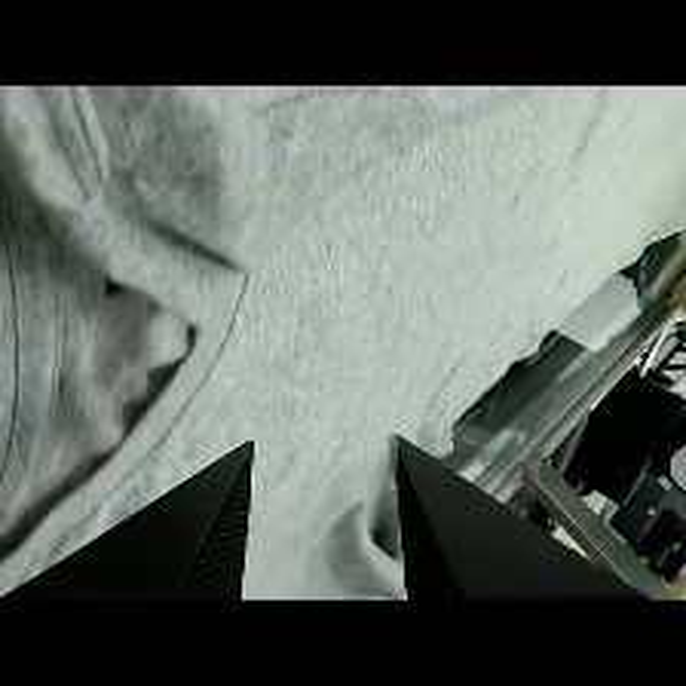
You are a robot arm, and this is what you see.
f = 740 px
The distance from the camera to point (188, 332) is 0.217 m.
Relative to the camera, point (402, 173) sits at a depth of 0.263 m.
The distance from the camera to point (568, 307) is 0.528 m.
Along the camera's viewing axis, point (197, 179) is 0.189 m out.
